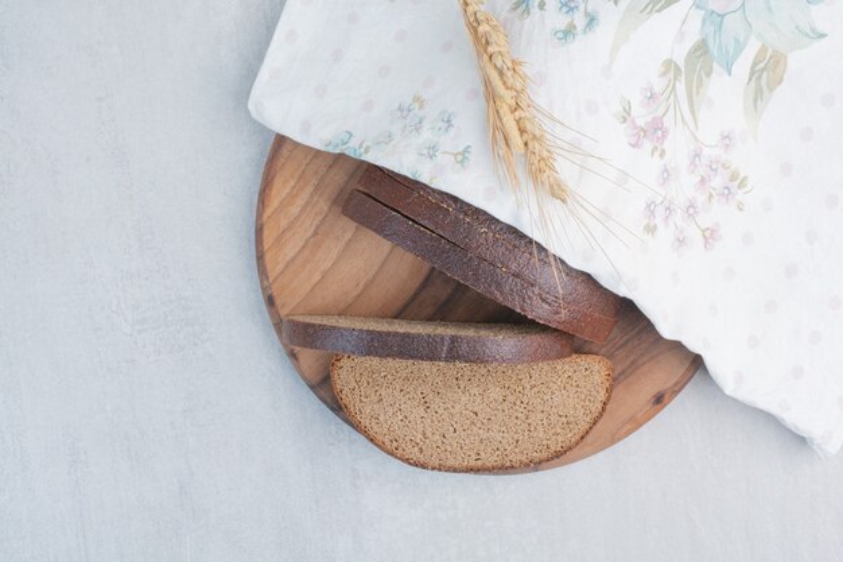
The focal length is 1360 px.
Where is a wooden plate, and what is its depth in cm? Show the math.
Position in the image: (418, 290)
Edges: (260, 217), (664, 403)
Apparent size = √((664 - 260)² + (403 - 217)²) = 445 px
True size ≈ 21.7 cm
Distance from the camera = focal length · true size / apparent size = 1360 · 21.7 / 445 = 66.3 cm
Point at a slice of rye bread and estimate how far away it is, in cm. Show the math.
Position in the image: (427, 340)
Edges: (282, 332), (570, 345)
Apparent size = √((570 - 282)² + (345 - 332)²) = 288 px
True size ≈ 13.0 cm
Distance from the camera = focal length · true size / apparent size = 1360 · 13.0 / 288 = 61.4 cm
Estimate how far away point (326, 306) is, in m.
0.670
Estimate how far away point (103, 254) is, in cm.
70.0
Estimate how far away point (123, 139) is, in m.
0.692
